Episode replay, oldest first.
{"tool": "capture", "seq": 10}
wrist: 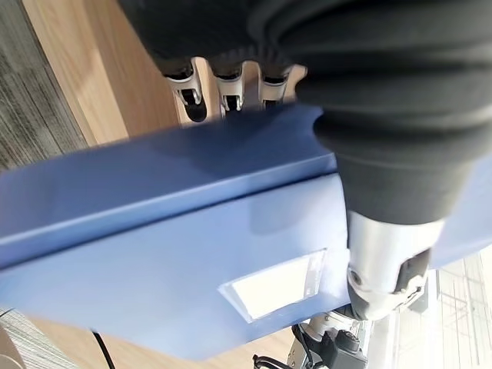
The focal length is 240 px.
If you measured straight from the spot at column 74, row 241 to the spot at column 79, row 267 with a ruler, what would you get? Measured in 3D, the distance from the spot at column 74, row 241 to the spot at column 79, row 267 is 1.2 cm.
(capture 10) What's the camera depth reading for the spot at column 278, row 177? The spot at column 278, row 177 appears at a camera distance of 9.9 cm.
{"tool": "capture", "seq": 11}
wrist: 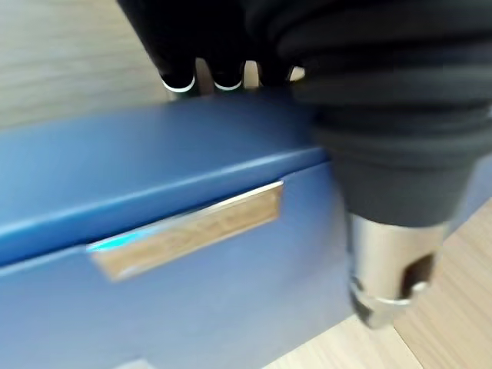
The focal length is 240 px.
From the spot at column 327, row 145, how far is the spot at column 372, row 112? The real-world distance between the spot at column 327, row 145 and the spot at column 372, row 112 is approximately 1.5 cm.
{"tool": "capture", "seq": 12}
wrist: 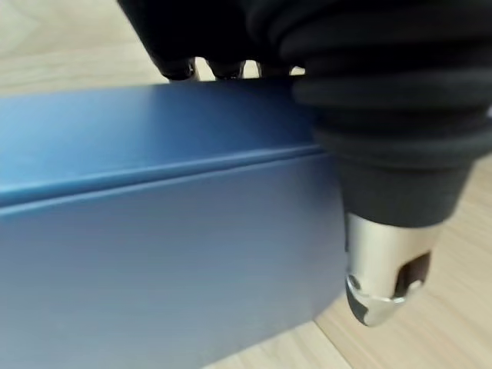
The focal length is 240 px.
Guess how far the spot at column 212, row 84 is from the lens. From the lens, the spot at column 212, row 84 is about 9.5 cm away.
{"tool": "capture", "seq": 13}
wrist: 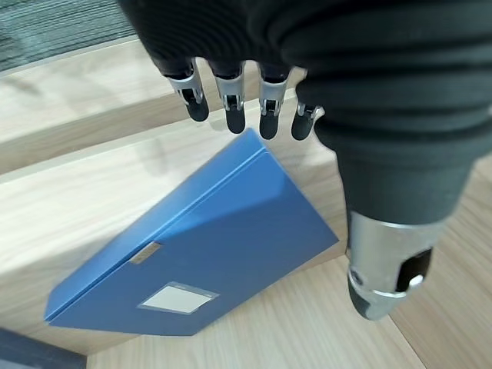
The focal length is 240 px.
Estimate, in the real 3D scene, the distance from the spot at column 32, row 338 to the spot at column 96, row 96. The actual distance between the spot at column 32, row 338 and the spot at column 96, row 96 is close to 44.0 cm.
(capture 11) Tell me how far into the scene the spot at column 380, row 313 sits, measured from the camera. In camera coordinates, the spot at column 380, row 313 has a depth of 9.4 cm.
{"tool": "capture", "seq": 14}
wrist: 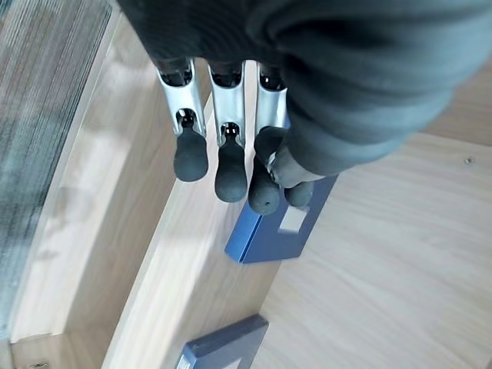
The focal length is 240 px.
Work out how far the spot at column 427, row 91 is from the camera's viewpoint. In this image, the depth of the spot at column 427, row 91 is roughly 5.3 cm.
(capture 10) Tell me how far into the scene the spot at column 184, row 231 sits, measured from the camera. Measured from the camera, the spot at column 184, row 231 is 10.3 cm away.
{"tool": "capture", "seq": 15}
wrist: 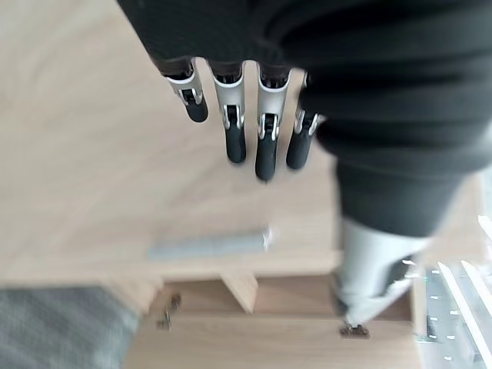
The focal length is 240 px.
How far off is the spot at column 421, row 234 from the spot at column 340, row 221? The direct distance between the spot at column 340, row 221 and the spot at column 421, row 234 works out to 2.2 cm.
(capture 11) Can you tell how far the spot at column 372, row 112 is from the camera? The spot at column 372, row 112 is at a depth of 6.2 cm.
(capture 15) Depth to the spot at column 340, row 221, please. The distance from the camera to the spot at column 340, row 221 is 8.0 cm.
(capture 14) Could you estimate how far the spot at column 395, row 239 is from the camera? The distance from the camera to the spot at column 395, row 239 comes out to 45.5 cm.
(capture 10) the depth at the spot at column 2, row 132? Seen from the camera, the spot at column 2, row 132 lies at a depth of 59.4 cm.
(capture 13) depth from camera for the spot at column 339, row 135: The camera sees the spot at column 339, row 135 at a depth of 6.1 cm.
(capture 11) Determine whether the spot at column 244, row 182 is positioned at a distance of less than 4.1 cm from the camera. No.
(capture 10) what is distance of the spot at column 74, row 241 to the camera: From where the picture was taken, the spot at column 74, row 241 is about 8.2 cm away.
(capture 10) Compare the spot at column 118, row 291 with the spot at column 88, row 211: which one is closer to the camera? Weighing the spot at column 118, row 291 against the spot at column 88, row 211 for camera distance, the nearer is the spot at column 88, row 211.
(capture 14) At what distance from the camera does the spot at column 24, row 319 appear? Relative to the camera, the spot at column 24, row 319 sits at a depth of 55.8 cm.
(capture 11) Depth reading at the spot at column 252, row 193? In camera coordinates, the spot at column 252, row 193 has a depth of 6.9 cm.
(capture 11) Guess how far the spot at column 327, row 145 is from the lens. The spot at column 327, row 145 is at a depth of 7.3 cm.
